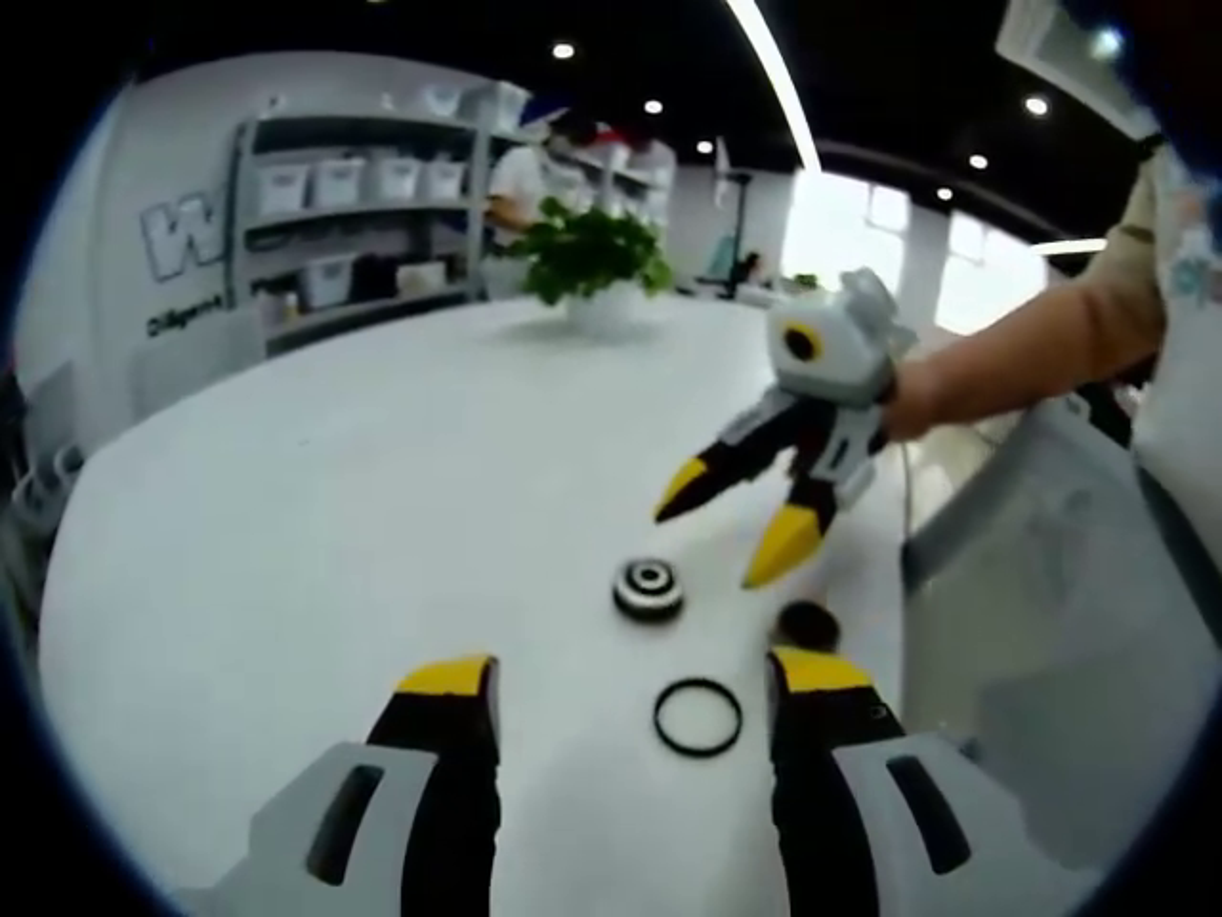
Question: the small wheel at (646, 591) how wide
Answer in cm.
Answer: roughly 3.9 cm

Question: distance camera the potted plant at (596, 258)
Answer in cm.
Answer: roughly 72.3 cm

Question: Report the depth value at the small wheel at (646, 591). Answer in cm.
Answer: roughly 22.3 cm

